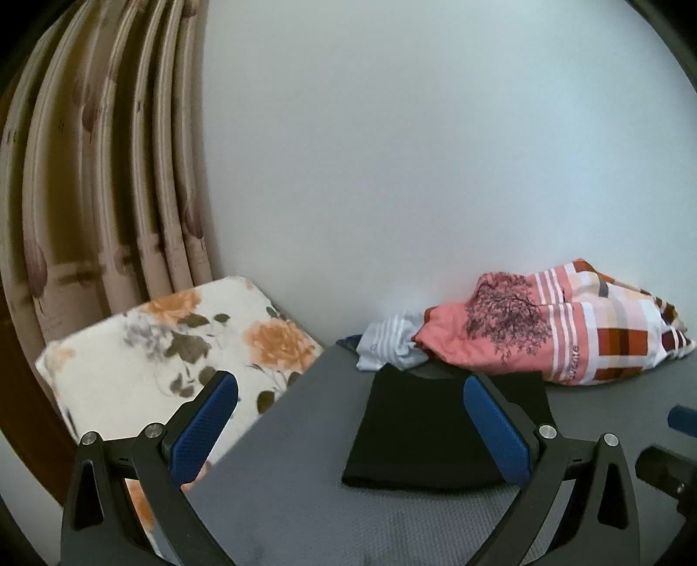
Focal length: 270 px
Input: Which is the closer of the two, the spot at (342,352) or the spot at (459,119)?
Output: the spot at (459,119)
Input: camera distance: the spot at (564,369) less than the spot at (414,219)? Answer yes or no.
Output: yes
Input: Checking: how far is the spot at (455,381) from my camera right now? A rough figure will do.
Output: 40 cm
Input: Please tell me the depth of the spot at (276,419) as seen from the camera. A rough figure will do.
Output: 42 cm
Input: How much distance separates the camera from the spot at (136,348)? A rough figure will do.
Output: 36 cm
